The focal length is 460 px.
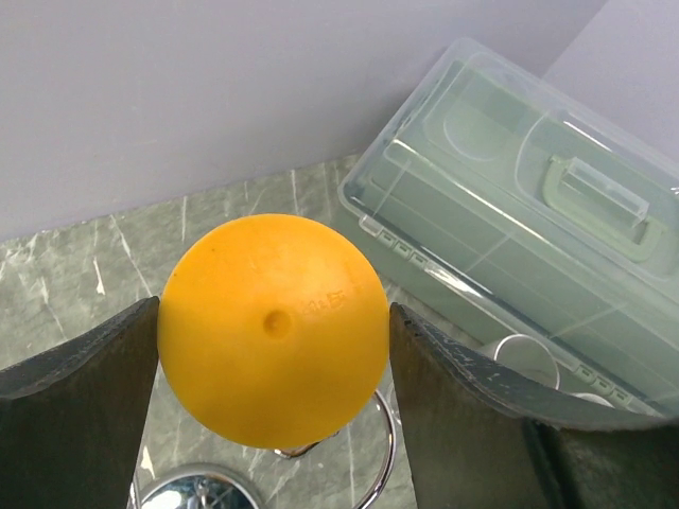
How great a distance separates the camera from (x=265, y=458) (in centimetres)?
47.1

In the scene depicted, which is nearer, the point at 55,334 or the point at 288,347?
the point at 288,347

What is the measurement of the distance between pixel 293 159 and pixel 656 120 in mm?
445

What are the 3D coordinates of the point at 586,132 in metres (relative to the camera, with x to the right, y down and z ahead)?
(0.244, -0.122, 0.479)

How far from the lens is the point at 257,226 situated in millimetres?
146

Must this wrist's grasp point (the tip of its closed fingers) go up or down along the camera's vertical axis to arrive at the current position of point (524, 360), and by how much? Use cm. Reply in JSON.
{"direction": "down", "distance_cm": 6.6}

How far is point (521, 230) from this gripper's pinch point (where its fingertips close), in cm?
32.7

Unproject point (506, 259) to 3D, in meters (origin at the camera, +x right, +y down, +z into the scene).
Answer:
(0.156, 0.005, 0.448)

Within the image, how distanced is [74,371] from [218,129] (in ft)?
1.484

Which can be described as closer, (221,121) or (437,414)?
(437,414)

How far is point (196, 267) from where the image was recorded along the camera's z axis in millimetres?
140

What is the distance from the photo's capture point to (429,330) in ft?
0.390

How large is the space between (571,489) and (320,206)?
0.568 meters

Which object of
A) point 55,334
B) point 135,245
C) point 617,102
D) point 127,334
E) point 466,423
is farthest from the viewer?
point 617,102

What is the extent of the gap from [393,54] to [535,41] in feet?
0.721

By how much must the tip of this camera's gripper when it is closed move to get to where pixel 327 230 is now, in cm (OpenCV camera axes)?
(1.6, -2.6, 0.1)

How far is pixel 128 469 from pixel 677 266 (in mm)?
477

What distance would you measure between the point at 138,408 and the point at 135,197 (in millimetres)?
472

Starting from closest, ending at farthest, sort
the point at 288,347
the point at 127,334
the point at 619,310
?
the point at 127,334 → the point at 288,347 → the point at 619,310

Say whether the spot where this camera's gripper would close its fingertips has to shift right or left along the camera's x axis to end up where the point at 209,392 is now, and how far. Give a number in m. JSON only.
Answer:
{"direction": "left", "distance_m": 0.019}

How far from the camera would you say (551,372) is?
14.48 inches

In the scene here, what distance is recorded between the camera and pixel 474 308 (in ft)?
1.646

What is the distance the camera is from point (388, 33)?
0.483 metres

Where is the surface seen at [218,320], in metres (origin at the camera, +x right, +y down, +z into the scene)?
(-0.037, 0.020, 0.137)

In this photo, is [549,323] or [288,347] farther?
[549,323]

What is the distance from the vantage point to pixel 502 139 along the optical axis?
447 millimetres

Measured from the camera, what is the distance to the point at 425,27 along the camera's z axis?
19.62 inches
